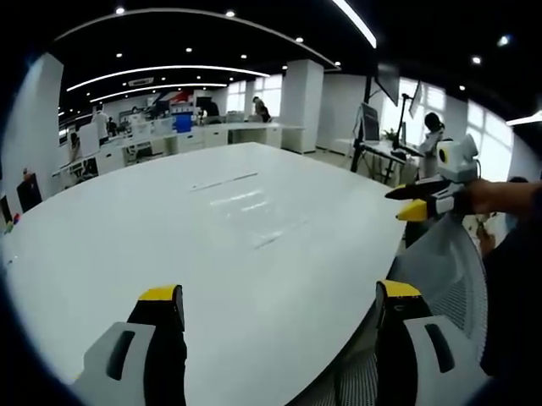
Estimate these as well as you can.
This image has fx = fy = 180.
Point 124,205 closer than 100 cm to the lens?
Yes

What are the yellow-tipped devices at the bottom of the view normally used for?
They are used to grasp and hold objects.

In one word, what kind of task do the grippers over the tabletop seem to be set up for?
Manipulation

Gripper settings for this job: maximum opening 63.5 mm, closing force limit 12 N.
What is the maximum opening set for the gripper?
The maximum gripper opening is set to 63.5 mm.

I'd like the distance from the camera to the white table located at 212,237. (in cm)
36.9 cm

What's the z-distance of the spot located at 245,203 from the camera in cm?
51.1 cm

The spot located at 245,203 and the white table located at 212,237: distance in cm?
16.8 cm

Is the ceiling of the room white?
No, it is black.

